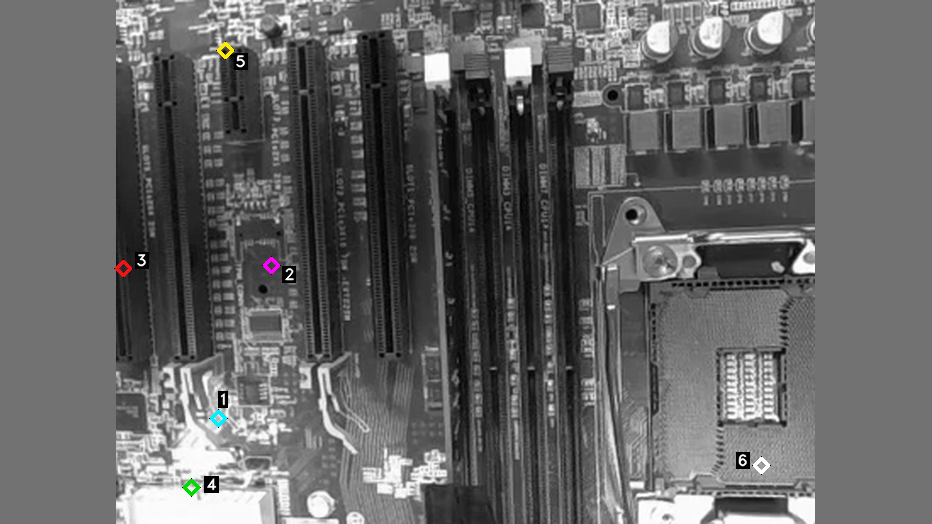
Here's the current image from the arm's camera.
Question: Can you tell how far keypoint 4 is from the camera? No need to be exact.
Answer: Roughly 0.20m

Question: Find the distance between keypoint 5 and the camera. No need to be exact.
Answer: Roughly 0.18m

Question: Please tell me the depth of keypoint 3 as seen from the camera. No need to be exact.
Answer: Roughly 0.19m

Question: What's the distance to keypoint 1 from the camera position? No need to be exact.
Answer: Roughly 0.20m

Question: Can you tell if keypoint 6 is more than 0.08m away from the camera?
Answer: Yes

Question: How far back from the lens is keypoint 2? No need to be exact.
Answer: Roughly 0.20m

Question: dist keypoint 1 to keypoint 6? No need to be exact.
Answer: Roughly 0.16m

